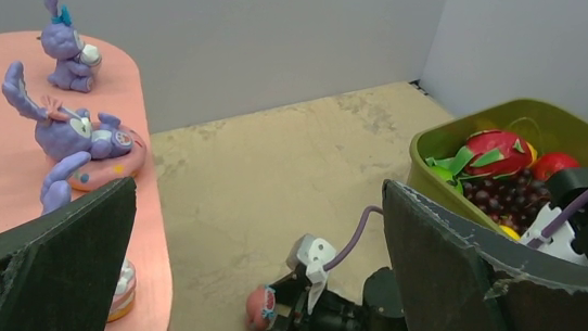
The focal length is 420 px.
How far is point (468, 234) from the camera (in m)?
0.09
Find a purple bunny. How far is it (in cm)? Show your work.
Location: (64, 131)
Opposite edges: (2, 91), (117, 157)
Size in pixels = sqrt((117 - 2)^2 + (157 - 91)^2) = 133 px
Real size ≈ 7.8 cm
Distance = focal length * real size / size in pixels = 420 * 7.8 / 133 = 24.6 cm
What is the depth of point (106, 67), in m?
0.40
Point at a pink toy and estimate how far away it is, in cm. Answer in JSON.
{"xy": [263, 300], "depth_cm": 56.0}
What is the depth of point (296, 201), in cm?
76.8
